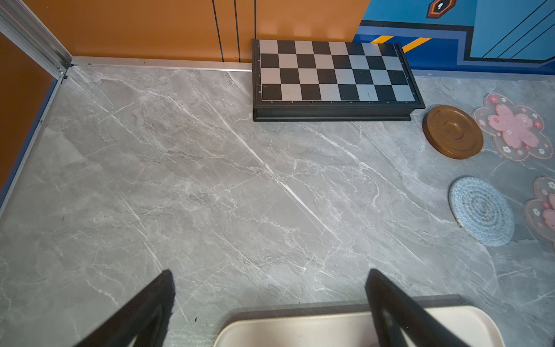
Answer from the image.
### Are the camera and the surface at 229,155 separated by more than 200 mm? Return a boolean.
true

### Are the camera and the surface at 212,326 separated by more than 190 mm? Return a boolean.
true

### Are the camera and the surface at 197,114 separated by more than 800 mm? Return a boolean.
false

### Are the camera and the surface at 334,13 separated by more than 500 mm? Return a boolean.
false

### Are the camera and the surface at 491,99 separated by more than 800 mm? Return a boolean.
false

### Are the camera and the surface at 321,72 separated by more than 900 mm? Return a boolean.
false

